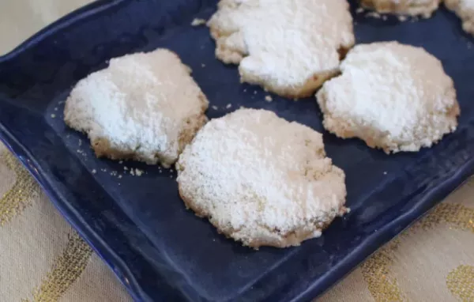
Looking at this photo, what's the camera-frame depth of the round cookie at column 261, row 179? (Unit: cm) 26.6
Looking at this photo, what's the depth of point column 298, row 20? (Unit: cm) 31.0
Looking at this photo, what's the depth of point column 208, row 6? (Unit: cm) 33.4
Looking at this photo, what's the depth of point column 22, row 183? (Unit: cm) 28.1
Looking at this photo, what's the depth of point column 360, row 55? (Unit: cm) 30.4
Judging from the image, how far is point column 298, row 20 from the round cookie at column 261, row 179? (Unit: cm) 7.6
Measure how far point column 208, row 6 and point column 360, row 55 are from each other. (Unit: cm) 7.1
